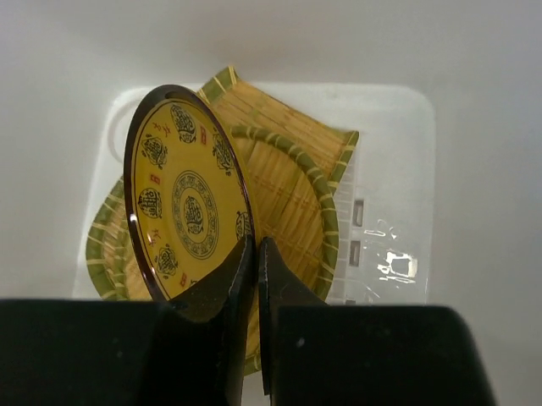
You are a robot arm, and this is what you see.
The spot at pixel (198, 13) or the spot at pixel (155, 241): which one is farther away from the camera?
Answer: The spot at pixel (198, 13).
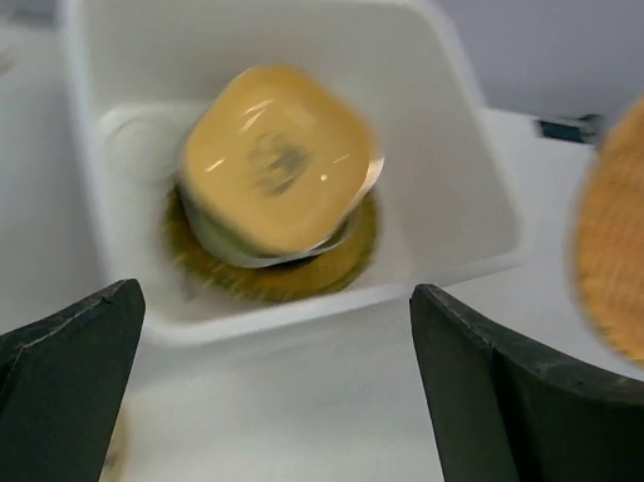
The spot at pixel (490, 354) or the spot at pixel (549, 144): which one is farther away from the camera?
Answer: The spot at pixel (549, 144).
